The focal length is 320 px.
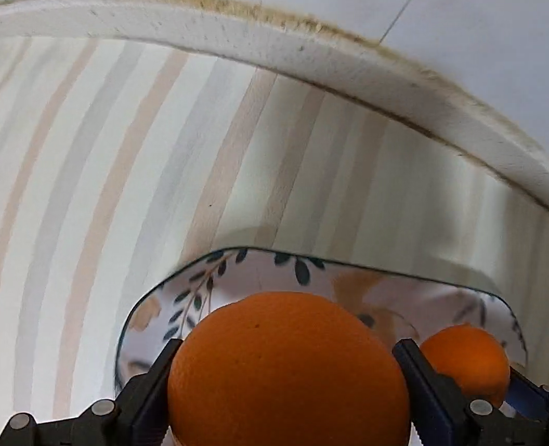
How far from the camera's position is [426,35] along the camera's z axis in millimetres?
138

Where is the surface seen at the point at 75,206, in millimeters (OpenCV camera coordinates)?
(-125, -14, 173)

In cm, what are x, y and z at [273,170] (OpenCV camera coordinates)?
(-0.1, -3.2, 19.0)

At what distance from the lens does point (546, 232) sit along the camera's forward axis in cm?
21.3

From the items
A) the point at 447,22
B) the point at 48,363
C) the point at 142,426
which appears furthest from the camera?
the point at 48,363

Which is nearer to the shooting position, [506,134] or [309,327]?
[309,327]

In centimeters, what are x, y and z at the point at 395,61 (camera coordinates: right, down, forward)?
(7.1, -9.9, 16.4)

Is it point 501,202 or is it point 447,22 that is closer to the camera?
point 447,22

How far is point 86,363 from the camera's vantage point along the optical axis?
0.160 metres

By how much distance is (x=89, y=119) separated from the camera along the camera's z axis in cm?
18.1

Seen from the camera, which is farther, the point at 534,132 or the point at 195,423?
the point at 534,132

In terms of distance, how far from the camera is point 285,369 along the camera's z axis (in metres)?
0.070

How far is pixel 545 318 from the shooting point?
0.202 m

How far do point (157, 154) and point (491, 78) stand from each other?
207 mm

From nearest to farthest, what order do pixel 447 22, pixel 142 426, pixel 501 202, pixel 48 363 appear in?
pixel 142 426 < pixel 447 22 < pixel 48 363 < pixel 501 202

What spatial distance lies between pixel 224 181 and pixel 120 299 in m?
0.094

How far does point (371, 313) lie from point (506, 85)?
16.4 centimetres

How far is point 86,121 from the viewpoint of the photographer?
18.1 centimetres

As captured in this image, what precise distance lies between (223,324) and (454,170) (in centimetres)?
20.3

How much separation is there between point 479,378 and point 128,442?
0.471ft

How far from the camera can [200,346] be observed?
0.261 ft

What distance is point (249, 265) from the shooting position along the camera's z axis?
15.8cm

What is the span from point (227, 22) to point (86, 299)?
7.32 inches
